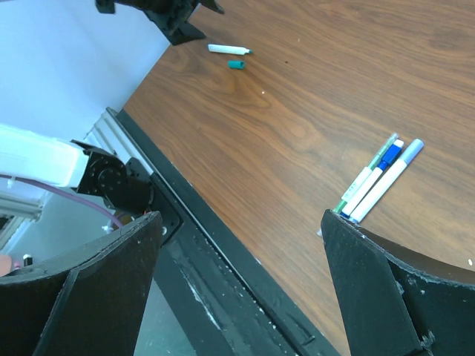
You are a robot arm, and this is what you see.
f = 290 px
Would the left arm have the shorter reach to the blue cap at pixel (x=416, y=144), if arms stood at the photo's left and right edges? No
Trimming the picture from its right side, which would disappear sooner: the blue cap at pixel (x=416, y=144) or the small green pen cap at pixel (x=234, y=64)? The blue cap
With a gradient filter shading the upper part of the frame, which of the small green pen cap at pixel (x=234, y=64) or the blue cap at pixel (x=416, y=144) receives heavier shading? The small green pen cap
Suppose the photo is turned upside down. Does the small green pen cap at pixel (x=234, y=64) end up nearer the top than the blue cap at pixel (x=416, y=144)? No
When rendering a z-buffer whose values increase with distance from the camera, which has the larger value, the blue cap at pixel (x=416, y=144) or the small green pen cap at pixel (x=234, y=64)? The small green pen cap
